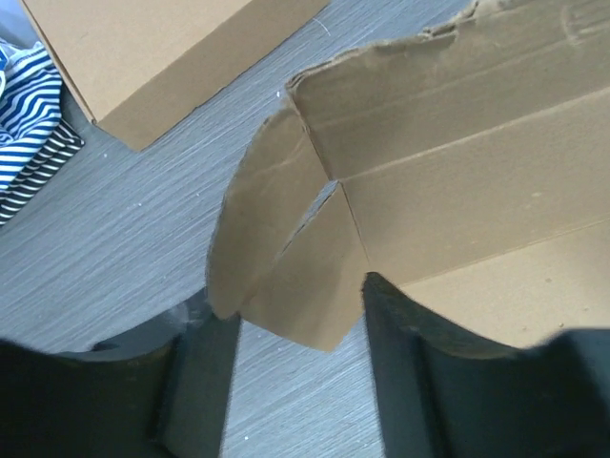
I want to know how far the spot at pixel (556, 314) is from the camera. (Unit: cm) 31.5 centimetres.
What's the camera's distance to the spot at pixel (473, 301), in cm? 32.3 centimetres.
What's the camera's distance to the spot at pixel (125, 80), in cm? 34.2 centimetres.
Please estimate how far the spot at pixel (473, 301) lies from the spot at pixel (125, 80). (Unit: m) 0.371 metres.
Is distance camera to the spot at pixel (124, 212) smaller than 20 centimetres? No.
